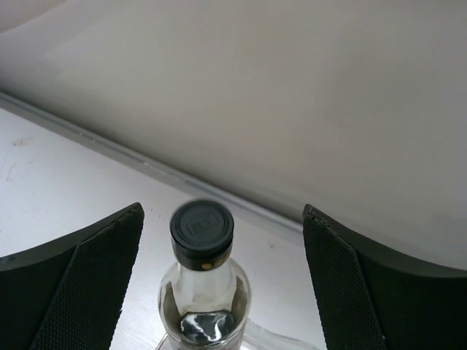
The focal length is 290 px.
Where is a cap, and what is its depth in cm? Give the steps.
Pixel: (201, 224)
Edges: (201, 200), (201, 270)
Span in the image = 270 - 200 = 70 px
Actual span ~ 3.4 cm
Depth = focal length * actual span / span in the image = 290 * 3.4 / 70 = 14.1 cm
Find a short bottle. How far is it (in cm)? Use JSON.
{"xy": [205, 292], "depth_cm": 16.3}
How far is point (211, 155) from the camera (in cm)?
48.2
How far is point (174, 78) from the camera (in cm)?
41.9
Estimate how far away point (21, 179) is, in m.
0.476
